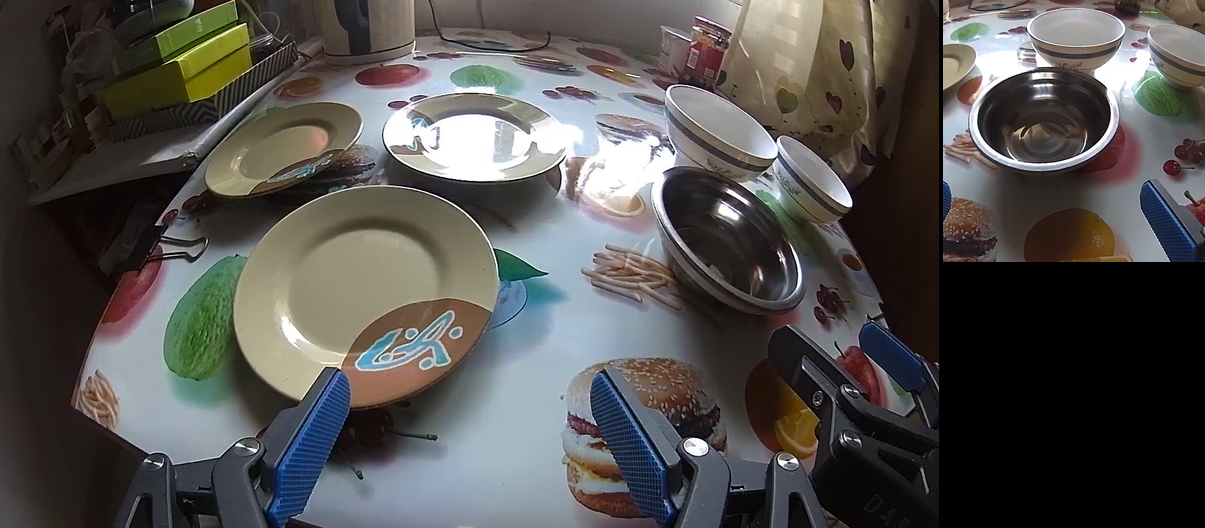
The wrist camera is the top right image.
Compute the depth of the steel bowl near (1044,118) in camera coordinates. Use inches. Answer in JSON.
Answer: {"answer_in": 9.3}
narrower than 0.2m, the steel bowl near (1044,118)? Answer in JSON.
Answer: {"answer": true}
